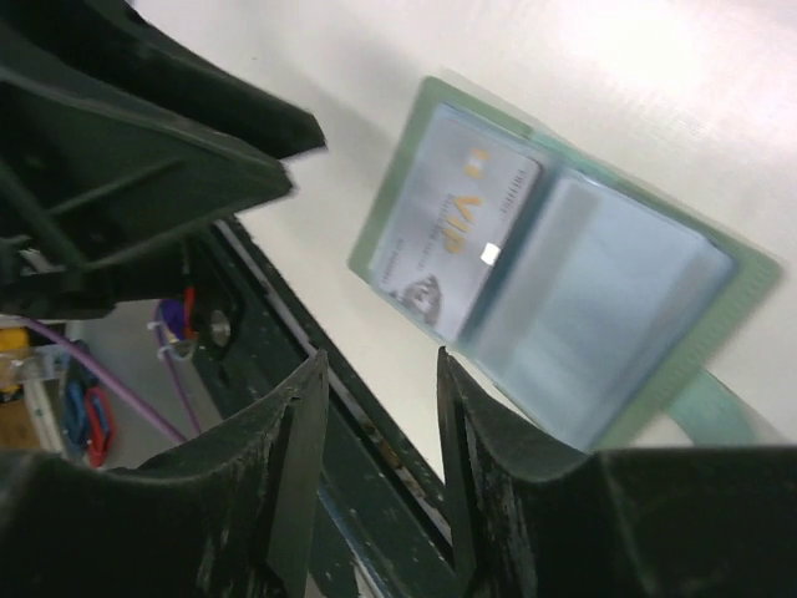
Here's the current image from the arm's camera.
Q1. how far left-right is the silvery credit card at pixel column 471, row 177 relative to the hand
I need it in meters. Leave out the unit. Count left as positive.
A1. -0.038

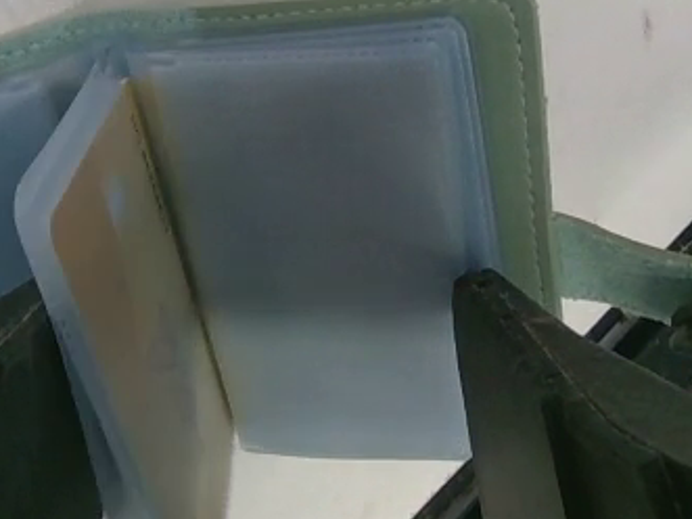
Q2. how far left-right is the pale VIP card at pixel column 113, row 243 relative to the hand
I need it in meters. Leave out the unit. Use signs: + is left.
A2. 0.027

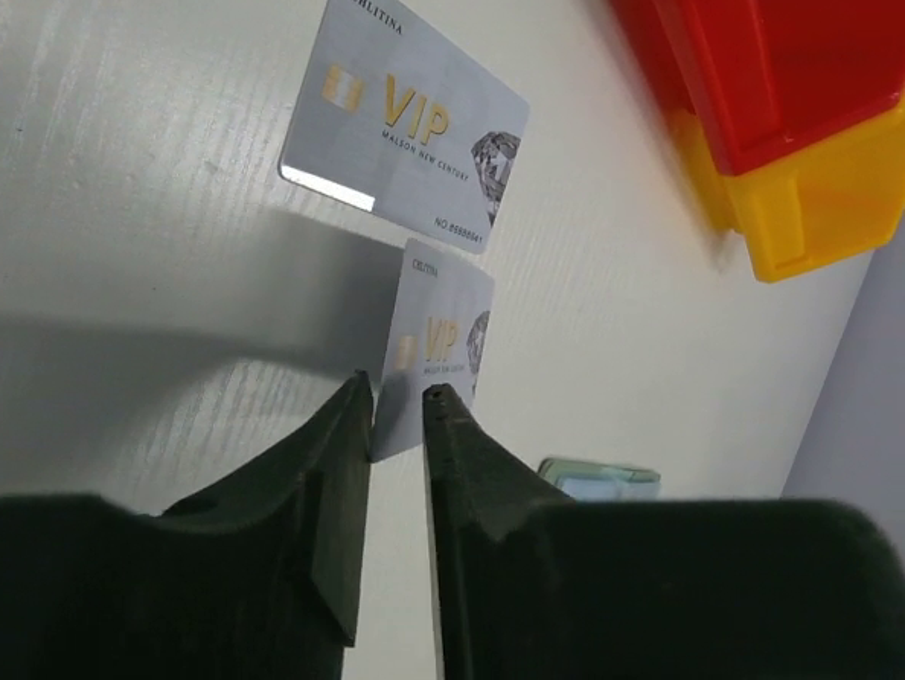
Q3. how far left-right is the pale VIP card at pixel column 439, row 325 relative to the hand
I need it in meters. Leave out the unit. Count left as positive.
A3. -0.012

